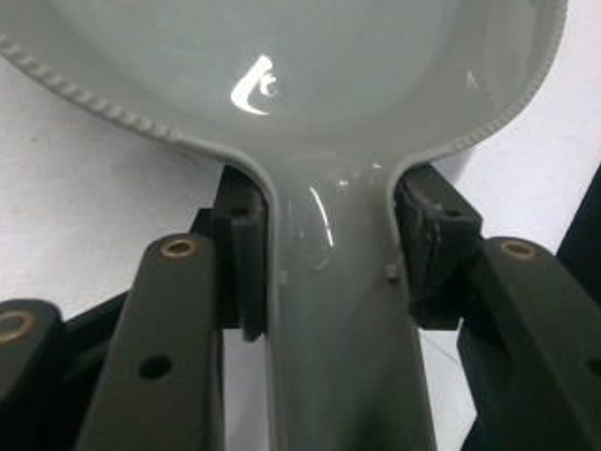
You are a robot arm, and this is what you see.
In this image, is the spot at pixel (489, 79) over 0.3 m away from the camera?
no

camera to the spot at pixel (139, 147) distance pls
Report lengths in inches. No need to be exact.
around 5 in

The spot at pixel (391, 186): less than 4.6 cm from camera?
no

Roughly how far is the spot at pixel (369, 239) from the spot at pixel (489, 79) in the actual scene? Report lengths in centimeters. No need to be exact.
around 7 cm

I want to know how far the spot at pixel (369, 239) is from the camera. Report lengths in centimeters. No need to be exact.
around 9 cm

